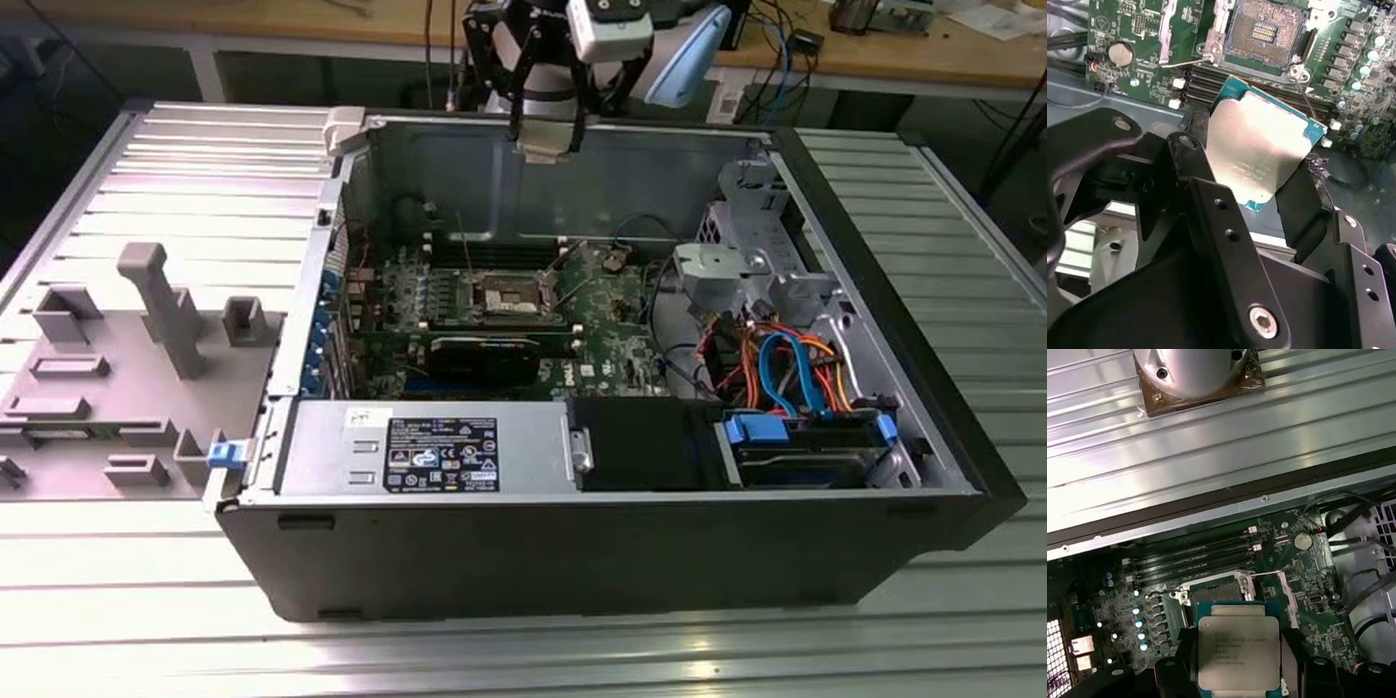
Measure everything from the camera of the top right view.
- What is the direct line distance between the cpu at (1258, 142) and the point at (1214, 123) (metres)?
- 0.020 m
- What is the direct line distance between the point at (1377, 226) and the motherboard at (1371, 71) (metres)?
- 0.135 m
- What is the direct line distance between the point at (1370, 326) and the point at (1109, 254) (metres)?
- 0.411 m
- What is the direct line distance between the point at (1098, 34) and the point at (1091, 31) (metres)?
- 0.005 m
